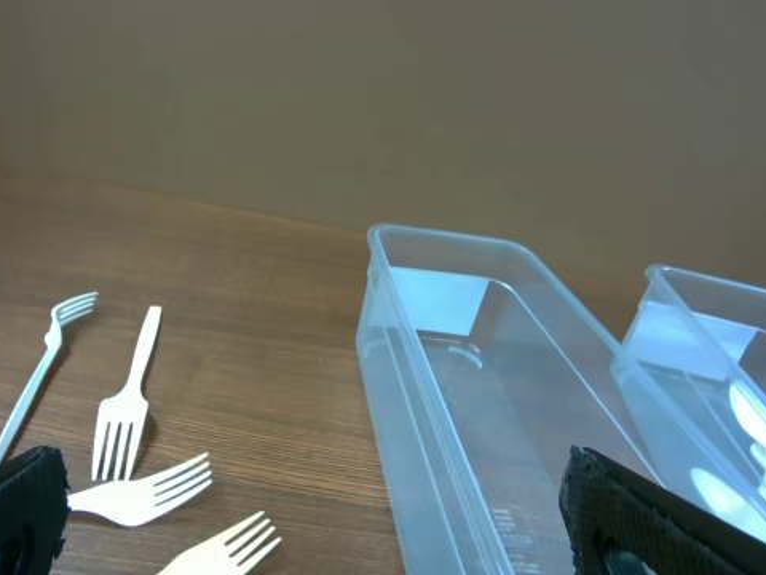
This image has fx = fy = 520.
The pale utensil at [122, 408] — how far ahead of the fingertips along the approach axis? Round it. 18 cm.
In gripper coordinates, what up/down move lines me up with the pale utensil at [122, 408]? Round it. 13 cm down.
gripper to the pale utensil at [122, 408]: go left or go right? Left.
